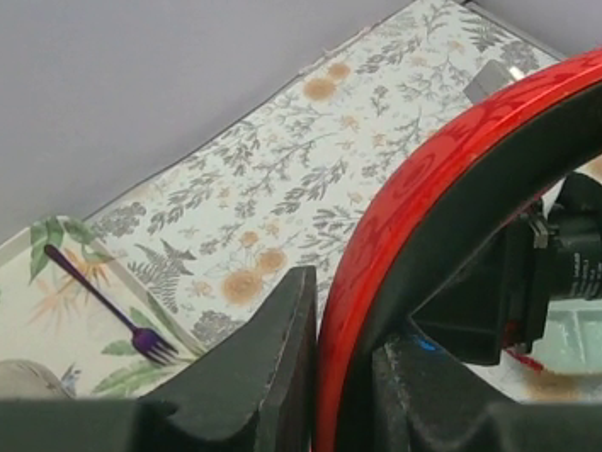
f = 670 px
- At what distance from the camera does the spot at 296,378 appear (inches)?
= 3.8
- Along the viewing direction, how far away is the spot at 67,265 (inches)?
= 28.2
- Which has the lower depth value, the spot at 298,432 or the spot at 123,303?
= spot at 298,432
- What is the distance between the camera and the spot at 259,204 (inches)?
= 29.5
